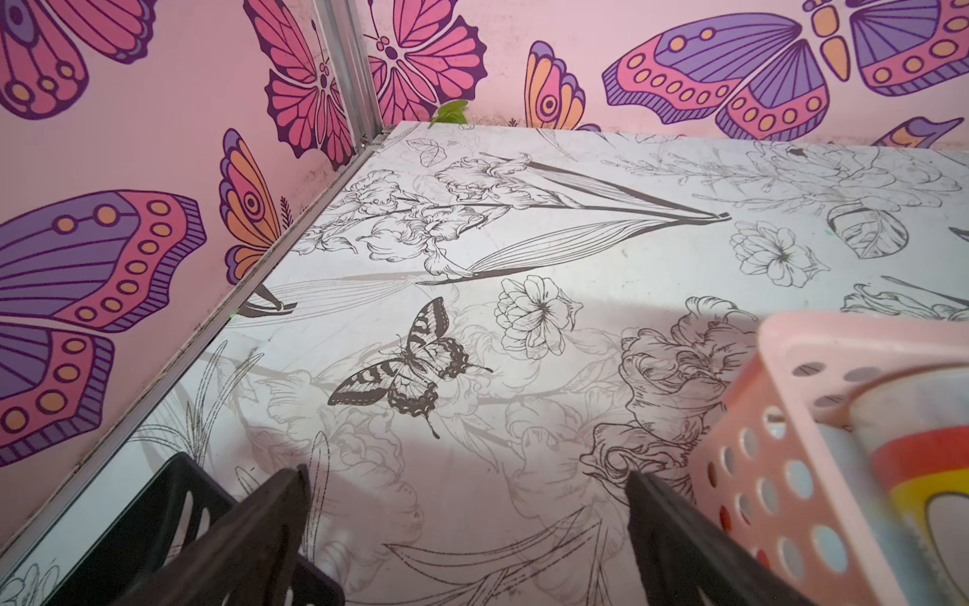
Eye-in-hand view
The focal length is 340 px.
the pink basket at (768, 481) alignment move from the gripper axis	right: 3.2in; up: 0.2in
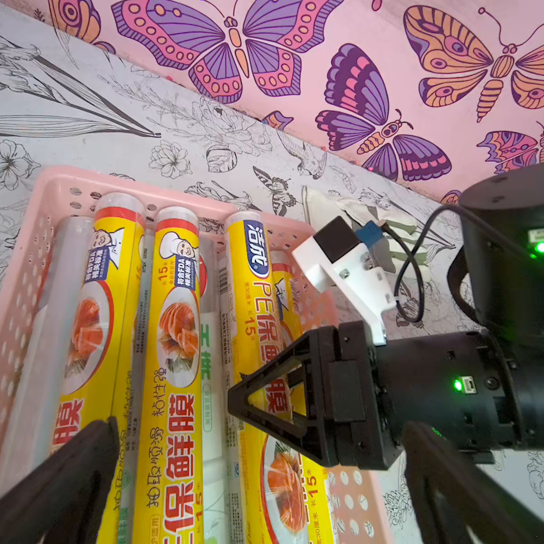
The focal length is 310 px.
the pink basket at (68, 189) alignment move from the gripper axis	left: 6.0in; up: 1.2in
